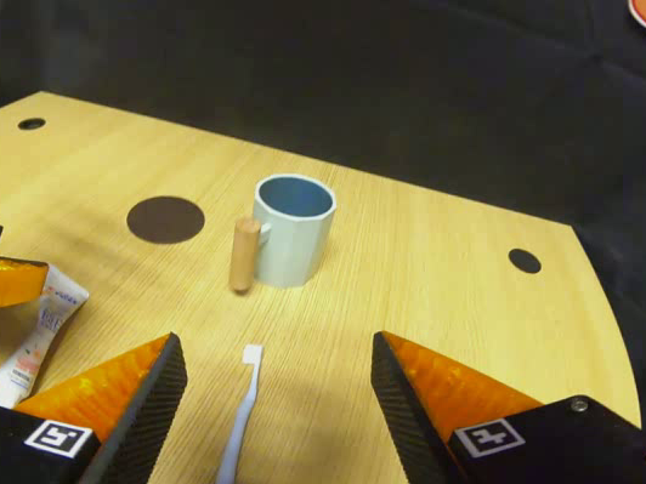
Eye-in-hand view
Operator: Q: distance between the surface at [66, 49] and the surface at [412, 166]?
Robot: approx. 0.695 m
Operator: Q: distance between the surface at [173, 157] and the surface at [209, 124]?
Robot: approx. 0.123 m
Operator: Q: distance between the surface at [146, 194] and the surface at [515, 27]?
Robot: approx. 0.551 m
